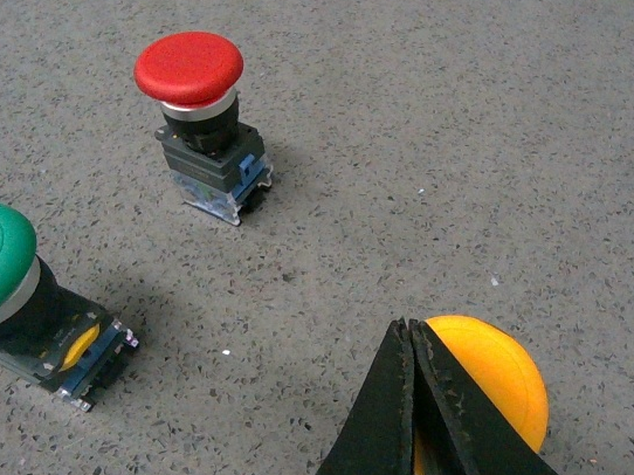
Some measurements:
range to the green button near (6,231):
124mm
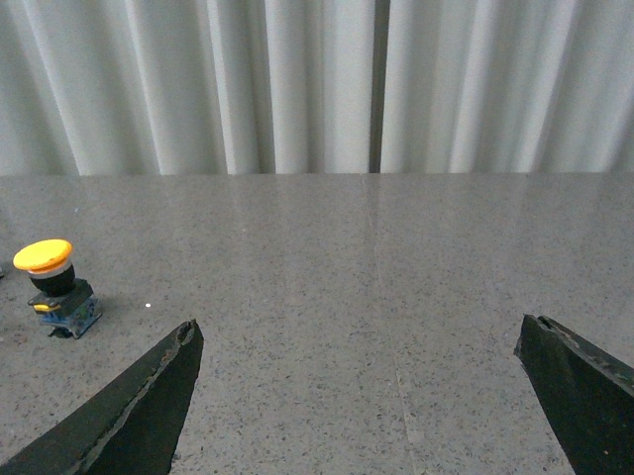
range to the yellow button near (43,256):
297mm
